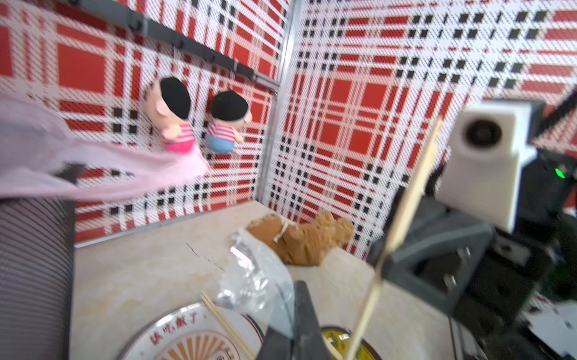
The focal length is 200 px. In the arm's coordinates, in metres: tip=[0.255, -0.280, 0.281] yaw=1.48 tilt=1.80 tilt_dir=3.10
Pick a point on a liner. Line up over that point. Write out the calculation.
Liner: at (62, 162)
Where the gripper would land: below the picture
Offset right in the picture ~ -0.201 m
Offset up in the picture ~ 0.091 m
Picture right, in the arm's axes = (cos(yaw), sin(yaw)) = (cos(1.48), sin(1.48)) = (0.091, 0.996)
Picture up, in the arm's axes = (-sin(yaw), cos(yaw)) = (-0.996, 0.091)
Move = offset right * picture right + offset up * picture up = -0.201 * (0.091, 0.996) + 0.091 * (-0.996, 0.091) = (-0.109, -0.192) m
New position = tip + move = (0.255, -0.280) + (-0.109, -0.192) = (0.146, -0.472) m
Length of the move = sqrt((-0.109)**2 + (-0.192)**2) = 0.221 m
Lined up before the move (within 0.02 m)? 0.221 >= 0.02, so no
